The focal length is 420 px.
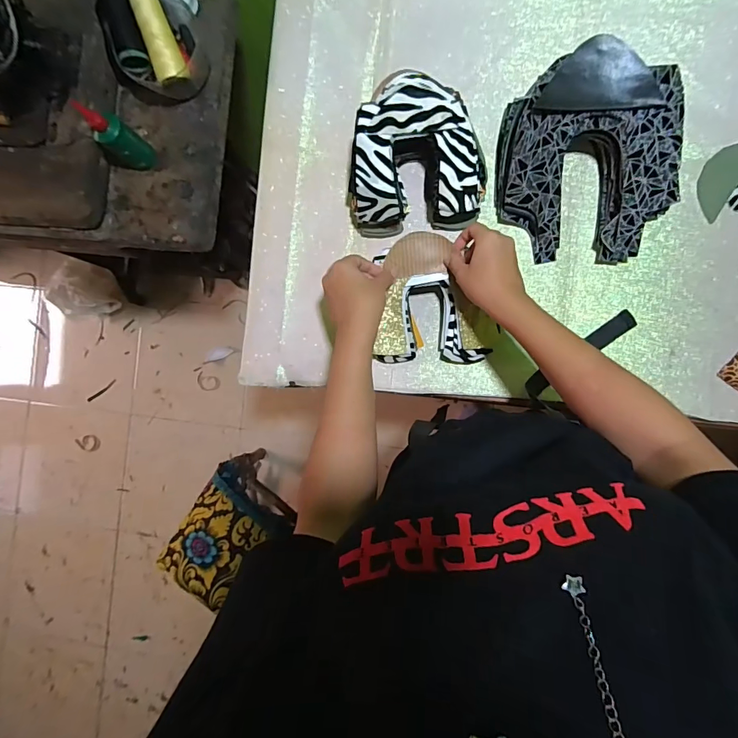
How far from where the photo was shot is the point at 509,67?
1.843 feet

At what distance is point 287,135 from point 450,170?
0.828 feet

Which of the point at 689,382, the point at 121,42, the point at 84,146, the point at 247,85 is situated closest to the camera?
the point at 689,382

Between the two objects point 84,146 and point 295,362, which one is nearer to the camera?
point 295,362

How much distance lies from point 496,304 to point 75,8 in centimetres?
77.0

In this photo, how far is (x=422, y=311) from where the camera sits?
0.591m

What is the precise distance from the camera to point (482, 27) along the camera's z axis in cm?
56.3

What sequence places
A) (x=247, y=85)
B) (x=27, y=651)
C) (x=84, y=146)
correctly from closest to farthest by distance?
(x=84, y=146) < (x=247, y=85) < (x=27, y=651)

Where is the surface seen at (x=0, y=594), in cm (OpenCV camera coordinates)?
(-125.8, 78.3, 153.7)

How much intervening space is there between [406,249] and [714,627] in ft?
1.473

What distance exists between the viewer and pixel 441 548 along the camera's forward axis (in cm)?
21.5

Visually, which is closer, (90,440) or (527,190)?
(527,190)

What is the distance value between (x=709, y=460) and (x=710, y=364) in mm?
280

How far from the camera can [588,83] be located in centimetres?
45.0

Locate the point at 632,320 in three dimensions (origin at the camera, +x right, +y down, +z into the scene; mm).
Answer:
(337, -62, 510)

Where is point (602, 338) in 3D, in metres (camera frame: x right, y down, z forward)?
(0.302, -0.039, 0.519)

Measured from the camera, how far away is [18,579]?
154.7 cm

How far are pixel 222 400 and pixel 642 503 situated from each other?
140.1 cm

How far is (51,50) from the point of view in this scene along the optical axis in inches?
26.44

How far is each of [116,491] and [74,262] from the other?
76.5 centimetres

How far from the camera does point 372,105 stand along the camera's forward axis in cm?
50.1

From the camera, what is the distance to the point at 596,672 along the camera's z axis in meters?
0.149

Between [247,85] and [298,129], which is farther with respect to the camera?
[247,85]
